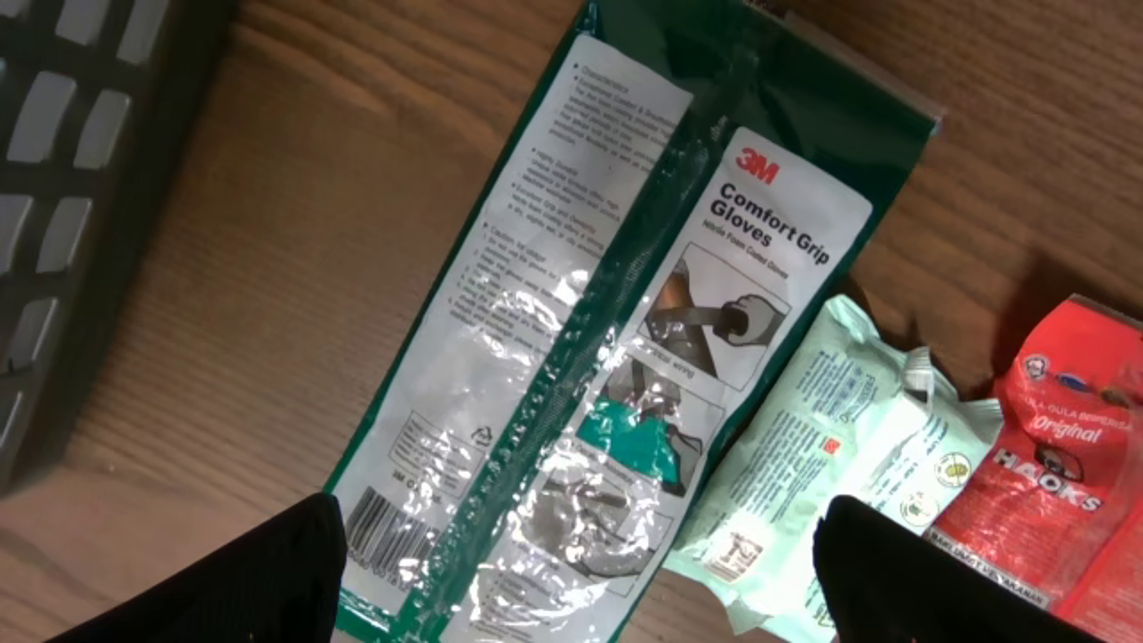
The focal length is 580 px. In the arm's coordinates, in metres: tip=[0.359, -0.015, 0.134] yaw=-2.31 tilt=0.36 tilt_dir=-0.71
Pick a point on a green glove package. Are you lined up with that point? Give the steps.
Green glove package: pixel (704, 167)
Spot straight below the gripper: (576, 378)
Gap right in the picture: about 0.046 m
Gap up in the picture: about 0.079 m
Picture right, in the arm's axes = (cos(yaw), sin(yaw)) = (cos(-2.31), sin(-2.31)) = (-0.674, -0.739)
Picture up, in the arm's axes = (-sin(yaw), cos(yaw)) = (0.739, -0.674)
Move = gap right * picture right + gap up * picture up = 0.046 * (-0.674, -0.739) + 0.079 * (0.739, -0.674) = (0.027, -0.087) m
Goal = tip + move = (0.359, -0.015) + (0.027, -0.087) = (0.386, -0.102) m
Distance to move = sqrt(0.027^2 + (-0.087)^2) = 0.091 m
Lined up (within 0.02 m)? 0.091 >= 0.02, so no
